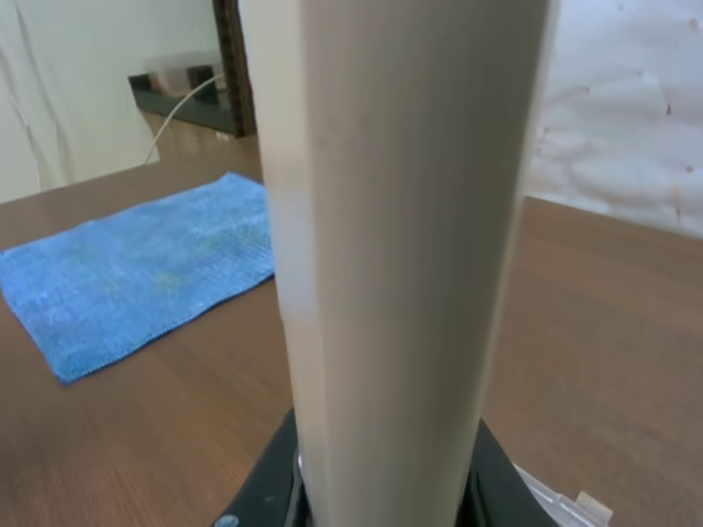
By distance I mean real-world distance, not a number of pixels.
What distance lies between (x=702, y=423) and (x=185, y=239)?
491 mm

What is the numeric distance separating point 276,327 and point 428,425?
33.5 cm

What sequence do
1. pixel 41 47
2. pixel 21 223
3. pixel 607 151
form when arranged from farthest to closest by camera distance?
pixel 41 47 > pixel 21 223 > pixel 607 151

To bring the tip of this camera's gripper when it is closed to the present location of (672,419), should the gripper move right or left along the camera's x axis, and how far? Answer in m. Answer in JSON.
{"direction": "right", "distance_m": 0.180}

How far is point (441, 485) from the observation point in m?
0.066

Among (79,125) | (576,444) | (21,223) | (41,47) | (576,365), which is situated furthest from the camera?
(79,125)

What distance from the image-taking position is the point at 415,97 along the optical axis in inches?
1.67

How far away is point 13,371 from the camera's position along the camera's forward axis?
373mm

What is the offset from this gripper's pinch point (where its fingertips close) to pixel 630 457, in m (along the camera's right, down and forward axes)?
(0.145, 0.074, 0.149)

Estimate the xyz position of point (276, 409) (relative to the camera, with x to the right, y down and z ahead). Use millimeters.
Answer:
(-48, 93, 309)

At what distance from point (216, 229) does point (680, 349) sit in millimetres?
461

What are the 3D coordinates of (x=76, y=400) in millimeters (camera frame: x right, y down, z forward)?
(-188, 94, 338)

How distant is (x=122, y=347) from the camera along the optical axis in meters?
0.380

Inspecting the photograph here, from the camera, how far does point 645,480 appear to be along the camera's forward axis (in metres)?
0.236

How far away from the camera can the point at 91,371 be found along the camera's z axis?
0.360m

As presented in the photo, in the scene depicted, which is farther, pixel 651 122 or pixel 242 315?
pixel 651 122

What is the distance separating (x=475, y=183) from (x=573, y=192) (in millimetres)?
528

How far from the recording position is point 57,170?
146.6cm

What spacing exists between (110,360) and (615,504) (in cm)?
34.3

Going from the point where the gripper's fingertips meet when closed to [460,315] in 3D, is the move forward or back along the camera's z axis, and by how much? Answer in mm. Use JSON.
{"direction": "back", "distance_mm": 46}

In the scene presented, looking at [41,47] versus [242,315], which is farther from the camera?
[41,47]

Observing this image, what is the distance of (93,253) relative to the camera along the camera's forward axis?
53.4 cm

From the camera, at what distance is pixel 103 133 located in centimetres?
151.6

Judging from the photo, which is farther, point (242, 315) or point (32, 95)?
point (32, 95)

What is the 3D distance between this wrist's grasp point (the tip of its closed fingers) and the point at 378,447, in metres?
0.039

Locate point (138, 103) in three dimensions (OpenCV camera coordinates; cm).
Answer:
(-67.2, -50.8, 155.7)

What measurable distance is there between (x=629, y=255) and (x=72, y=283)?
527 mm
